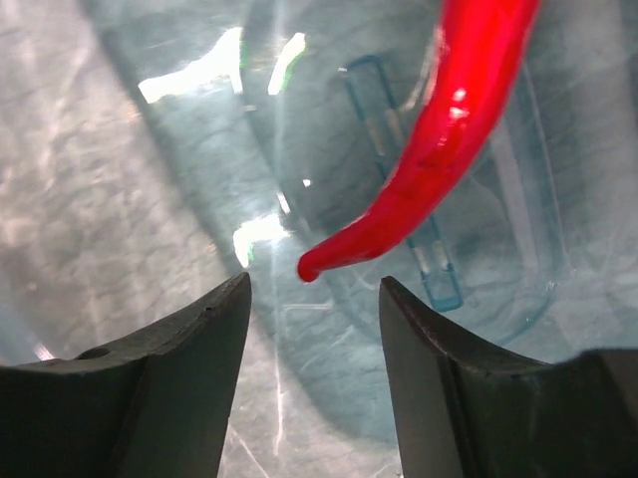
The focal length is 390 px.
Input: Is the spot at [452, 36] less than 20 cm from the camera? True or false?
Output: True.
Input: Measured from the camera, is the spot at [98, 146] farther than the spot at [269, 37]? True or false?
Output: True.
Input: Looking at this photo, is the spot at [580, 430] farther from the camera than the spot at [29, 64]? True or false?
Output: False.
Input: What's the z-distance of the spot at [87, 26] from the camera? I need it in centimeters.
Output: 14.9 cm.
